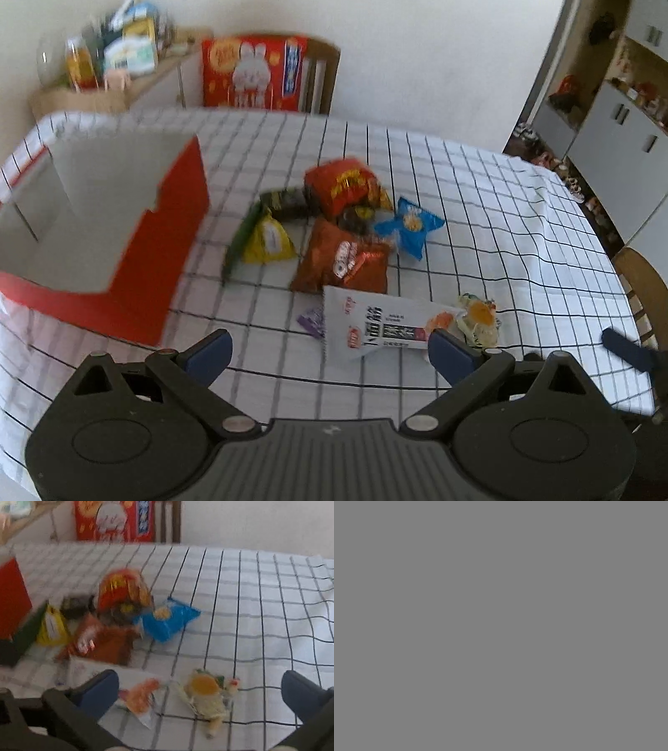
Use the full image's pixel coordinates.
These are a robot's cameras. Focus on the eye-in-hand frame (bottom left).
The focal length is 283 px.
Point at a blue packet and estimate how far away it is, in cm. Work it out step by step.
Pixel: (169, 618)
Edges: (159, 607), (179, 632)
Size in the image = √((179 - 159)² + (632 - 607)²) = 32 px
Real size ≈ 4.5 cm
Depth = focal length · real size / size in the image = 283 · 4.5 / 32 = 39.8 cm
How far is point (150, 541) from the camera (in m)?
1.16
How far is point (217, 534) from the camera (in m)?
1.26
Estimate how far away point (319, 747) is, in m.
0.06
